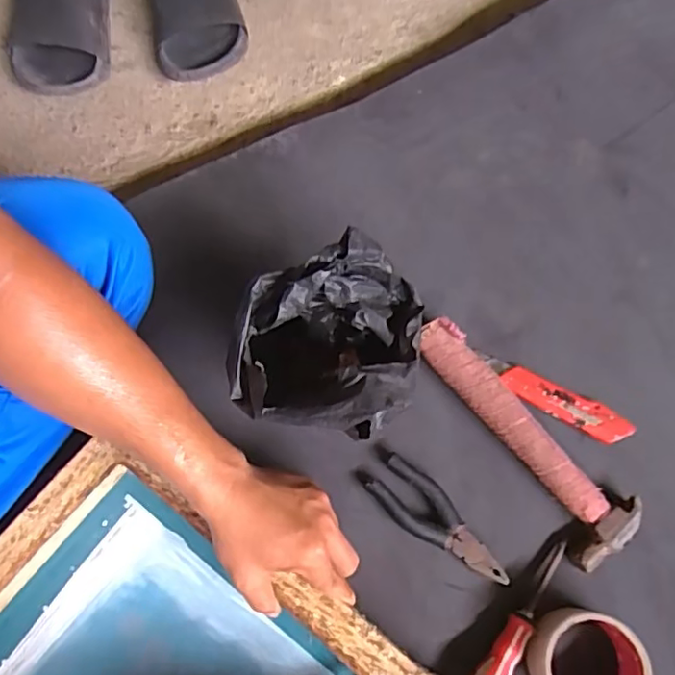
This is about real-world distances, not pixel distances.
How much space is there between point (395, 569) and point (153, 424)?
0.261m

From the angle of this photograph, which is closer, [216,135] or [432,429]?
[432,429]

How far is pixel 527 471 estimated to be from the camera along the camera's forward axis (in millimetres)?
561

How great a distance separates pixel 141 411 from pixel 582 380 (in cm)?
41.6

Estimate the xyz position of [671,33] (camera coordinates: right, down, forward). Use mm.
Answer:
(391, -357, 695)

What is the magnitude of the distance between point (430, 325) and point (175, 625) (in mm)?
358

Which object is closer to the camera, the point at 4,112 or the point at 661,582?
the point at 661,582

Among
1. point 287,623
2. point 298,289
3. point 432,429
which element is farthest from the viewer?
point 432,429

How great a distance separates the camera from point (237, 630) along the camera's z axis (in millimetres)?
516

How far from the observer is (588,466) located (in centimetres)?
56.5

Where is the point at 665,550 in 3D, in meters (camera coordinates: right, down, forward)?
(0.301, 0.195, 0.542)

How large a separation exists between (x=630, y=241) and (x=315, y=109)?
388 mm

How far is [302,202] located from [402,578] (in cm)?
39.4

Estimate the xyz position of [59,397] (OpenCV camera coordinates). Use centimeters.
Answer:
(-19.9, 4.3, 41.9)

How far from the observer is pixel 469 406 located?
0.569m

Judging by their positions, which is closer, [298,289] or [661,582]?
[298,289]

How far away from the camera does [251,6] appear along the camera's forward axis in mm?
764

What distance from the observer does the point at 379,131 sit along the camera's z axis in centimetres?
67.9

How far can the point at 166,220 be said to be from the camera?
61.6cm

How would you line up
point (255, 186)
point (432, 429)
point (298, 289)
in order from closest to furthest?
point (298, 289) < point (432, 429) < point (255, 186)

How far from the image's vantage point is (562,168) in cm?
66.1

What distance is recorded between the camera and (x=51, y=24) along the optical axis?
66.2 centimetres

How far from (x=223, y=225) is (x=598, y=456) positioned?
0.441m
